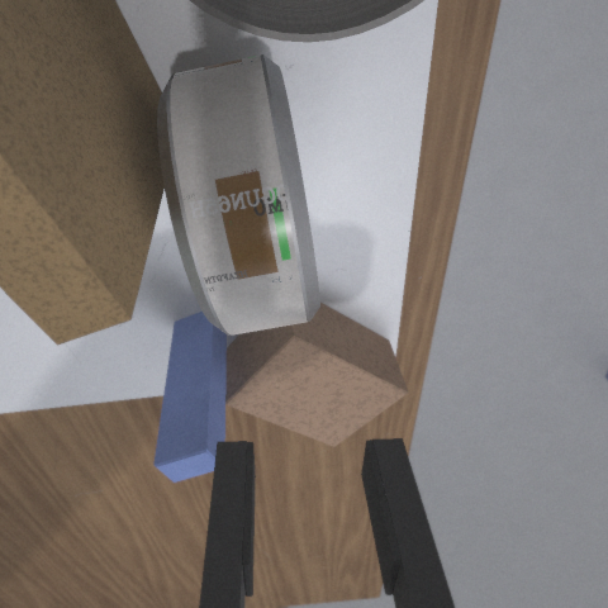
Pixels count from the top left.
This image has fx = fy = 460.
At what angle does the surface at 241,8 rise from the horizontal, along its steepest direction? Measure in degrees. 77
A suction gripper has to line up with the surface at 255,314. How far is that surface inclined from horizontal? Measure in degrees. 20
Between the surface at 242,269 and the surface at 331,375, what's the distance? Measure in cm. 11.5
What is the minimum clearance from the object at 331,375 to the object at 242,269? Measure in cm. 2.6
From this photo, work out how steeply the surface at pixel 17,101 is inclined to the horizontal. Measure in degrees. 90
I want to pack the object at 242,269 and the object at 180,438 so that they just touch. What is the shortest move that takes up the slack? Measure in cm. 3.8
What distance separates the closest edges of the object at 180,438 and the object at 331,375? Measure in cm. 0.9
